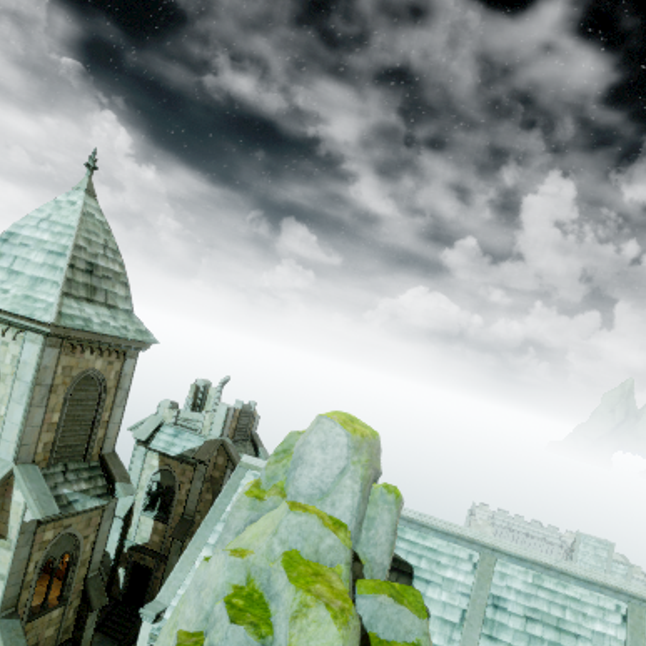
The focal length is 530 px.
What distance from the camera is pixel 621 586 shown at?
66.4 ft

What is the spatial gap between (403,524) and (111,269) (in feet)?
53.1

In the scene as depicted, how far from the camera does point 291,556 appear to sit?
446 inches

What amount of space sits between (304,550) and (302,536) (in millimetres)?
298

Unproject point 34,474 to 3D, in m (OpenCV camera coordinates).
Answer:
(-9.73, 5.26, 17.85)

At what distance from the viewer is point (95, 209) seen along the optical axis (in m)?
21.5

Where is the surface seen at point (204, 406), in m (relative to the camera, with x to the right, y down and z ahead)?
(-8.21, 6.09, 37.00)

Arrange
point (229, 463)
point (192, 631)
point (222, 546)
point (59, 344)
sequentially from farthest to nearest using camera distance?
1. point (229, 463)
2. point (59, 344)
3. point (222, 546)
4. point (192, 631)

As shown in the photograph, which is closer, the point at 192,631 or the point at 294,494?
the point at 192,631

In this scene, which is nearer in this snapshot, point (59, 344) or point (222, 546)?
point (222, 546)

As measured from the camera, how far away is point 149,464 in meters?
31.7

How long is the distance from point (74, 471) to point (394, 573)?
44.2 ft

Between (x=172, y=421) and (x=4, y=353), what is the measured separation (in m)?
15.1

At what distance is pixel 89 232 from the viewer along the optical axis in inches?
812

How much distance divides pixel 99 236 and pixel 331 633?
17077mm

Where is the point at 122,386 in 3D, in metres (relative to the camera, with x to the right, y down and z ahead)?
(-8.14, 2.77, 21.92)

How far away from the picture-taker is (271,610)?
34.0 ft

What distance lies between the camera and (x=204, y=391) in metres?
36.7

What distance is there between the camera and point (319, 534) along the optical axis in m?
11.7

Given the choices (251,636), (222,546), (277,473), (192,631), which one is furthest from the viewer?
(277,473)

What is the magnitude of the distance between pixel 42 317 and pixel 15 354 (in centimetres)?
186

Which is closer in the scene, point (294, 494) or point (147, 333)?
point (294, 494)

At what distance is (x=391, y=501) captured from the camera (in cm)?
1422
